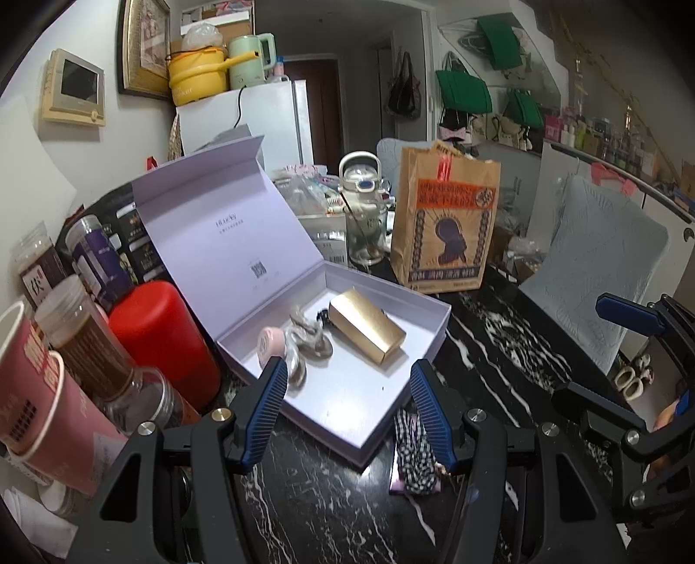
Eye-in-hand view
Looking at the spot at pixel (345,135) and the spot at pixel (465,276), what sits nearer the lens is the spot at pixel (465,276).
The real-world distance between the spot at pixel (325,320) and the spot at pixel (378,386) is approximately 12.4 cm.
Measured point to point, the spot at pixel (328,283) and the spot at pixel (345,135) are 371.3 cm apart.
From the lens, the spot at pixel (258,211) is about 38.5 cm away.
